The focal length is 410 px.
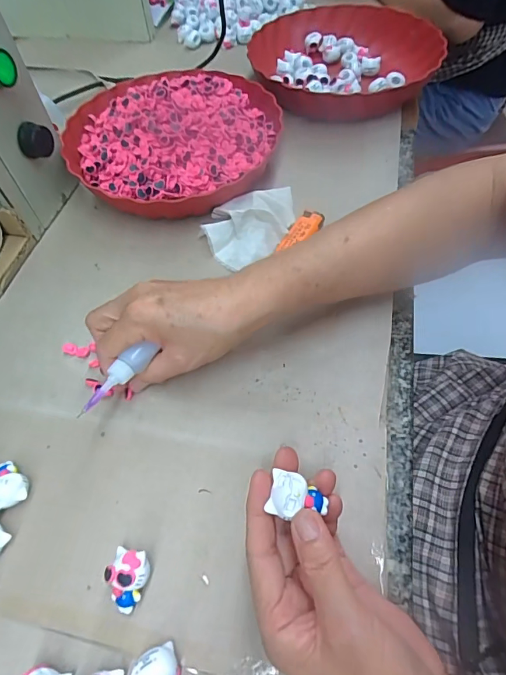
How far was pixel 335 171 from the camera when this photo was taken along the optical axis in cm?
49.8

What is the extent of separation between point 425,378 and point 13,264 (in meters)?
0.45

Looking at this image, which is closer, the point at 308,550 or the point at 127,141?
the point at 308,550

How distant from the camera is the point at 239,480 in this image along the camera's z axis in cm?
29.5

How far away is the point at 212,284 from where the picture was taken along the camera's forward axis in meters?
0.31

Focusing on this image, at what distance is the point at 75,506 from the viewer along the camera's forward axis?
29.3 centimetres

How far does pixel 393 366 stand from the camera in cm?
34.1

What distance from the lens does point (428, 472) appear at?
0.35 metres

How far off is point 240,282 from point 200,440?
122 millimetres

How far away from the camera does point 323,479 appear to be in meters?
0.24

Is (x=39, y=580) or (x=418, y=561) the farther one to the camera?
(x=418, y=561)

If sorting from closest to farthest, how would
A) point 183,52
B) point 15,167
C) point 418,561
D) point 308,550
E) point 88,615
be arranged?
point 308,550, point 88,615, point 418,561, point 15,167, point 183,52

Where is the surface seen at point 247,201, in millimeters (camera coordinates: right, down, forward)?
(-6, -140, 425)

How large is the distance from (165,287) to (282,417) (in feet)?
0.43

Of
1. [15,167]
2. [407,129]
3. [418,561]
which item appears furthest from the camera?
[407,129]

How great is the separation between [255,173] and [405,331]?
8.67 inches

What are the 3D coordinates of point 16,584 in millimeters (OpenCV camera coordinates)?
(-153, 160, 267)

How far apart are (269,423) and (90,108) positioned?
17.46 inches

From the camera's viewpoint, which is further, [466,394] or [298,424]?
[466,394]

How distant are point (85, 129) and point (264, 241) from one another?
0.28 meters

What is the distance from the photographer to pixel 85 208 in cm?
47.1

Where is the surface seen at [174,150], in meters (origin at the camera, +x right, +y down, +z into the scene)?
(-0.080, -0.191, 0.422)

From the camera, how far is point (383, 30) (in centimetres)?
58.7
